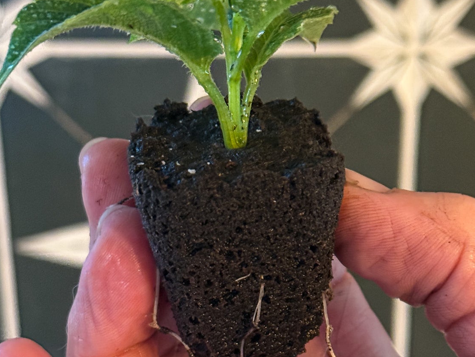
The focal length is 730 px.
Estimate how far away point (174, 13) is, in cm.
12.6
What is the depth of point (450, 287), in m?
0.147
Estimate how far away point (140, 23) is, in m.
0.126
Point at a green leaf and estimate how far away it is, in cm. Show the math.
Pixel: (107, 14)
Opposite edges: (14, 21), (212, 32)
Span in pixels = √((212 - 14)² + (32 - 21)²) = 198 px
Physical span ≈ 3.3 cm
Distance = focal length × physical span / span in pixels = 730 × 3.3 / 198 = 12.2 cm
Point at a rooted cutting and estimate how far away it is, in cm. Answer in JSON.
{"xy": [241, 226], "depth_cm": 13.1}
